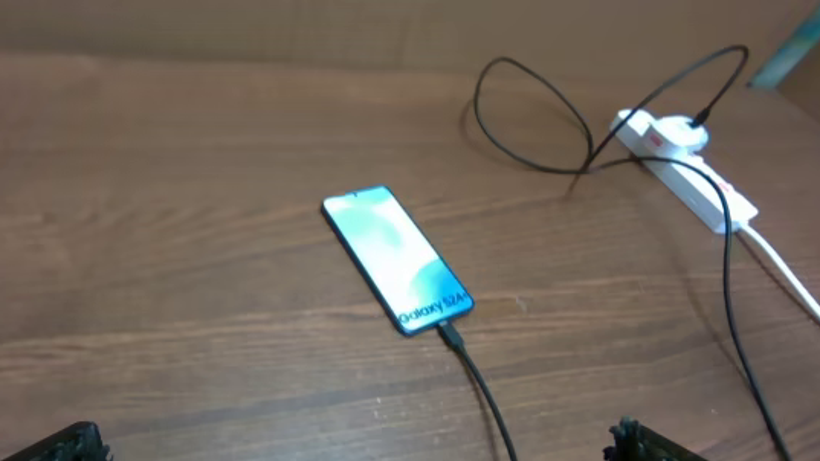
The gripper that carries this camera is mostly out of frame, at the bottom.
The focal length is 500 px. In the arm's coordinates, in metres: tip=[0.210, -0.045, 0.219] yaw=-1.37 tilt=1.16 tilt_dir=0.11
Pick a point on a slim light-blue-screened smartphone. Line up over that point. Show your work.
Slim light-blue-screened smartphone: pixel (422, 292)
Going straight down, the gripper lands: below the picture
Offset right in the picture ≈ 0.110 m
Offset up in the picture ≈ 0.223 m
Picture right, in the arm's axes = (cos(yaw), sin(yaw)) = (cos(-1.37), sin(-1.37)) = (0.199, -0.980)
Picture up, in the arm's axes = (-sin(yaw), cos(yaw)) = (0.980, 0.199)
Move = offset right * picture right + offset up * picture up = 0.110 * (0.199, -0.980) + 0.223 * (0.980, 0.199) = (0.240, -0.063) m
Goal = tip + move = (0.210, -0.045) + (0.240, -0.063) = (0.450, -0.108) m
Distance to move = sqrt(0.240^2 + (-0.063)^2) = 0.248 m
Lined up to begin with (within 0.02 m)? 0.248 >= 0.02, so no
